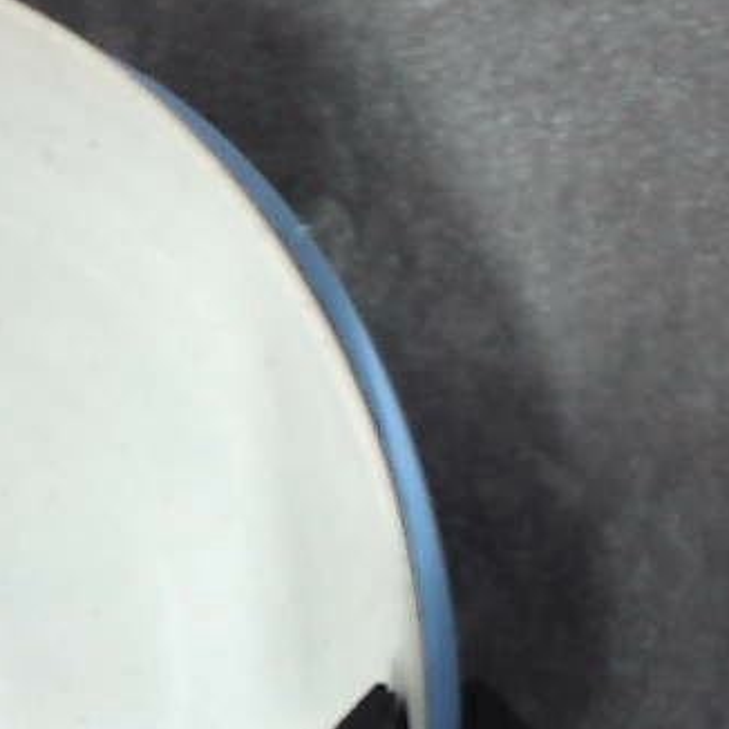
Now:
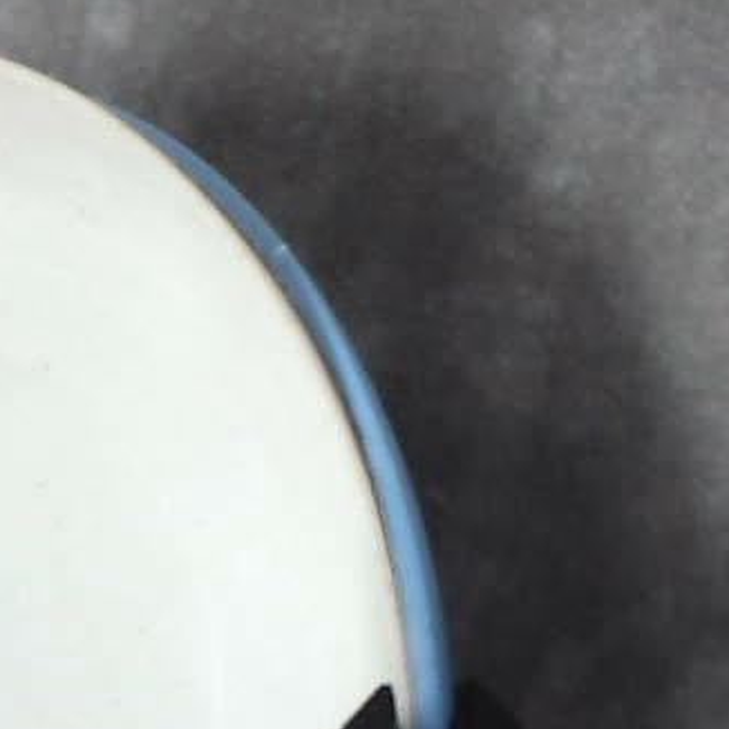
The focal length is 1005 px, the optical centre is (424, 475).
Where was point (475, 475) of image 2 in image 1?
out of view
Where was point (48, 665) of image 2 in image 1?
out of view
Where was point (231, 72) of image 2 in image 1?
out of view
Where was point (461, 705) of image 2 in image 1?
on the gripper
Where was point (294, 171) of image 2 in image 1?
out of view
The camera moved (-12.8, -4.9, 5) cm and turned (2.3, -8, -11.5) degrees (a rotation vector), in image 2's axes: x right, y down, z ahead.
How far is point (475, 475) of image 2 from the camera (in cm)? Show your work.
Match in image 1: out of view, so can't triangulate
Estimated depth: about 16.9 cm
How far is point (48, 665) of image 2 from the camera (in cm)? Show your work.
Match in image 1: out of view, so can't triangulate
Estimated depth: about 15.2 cm
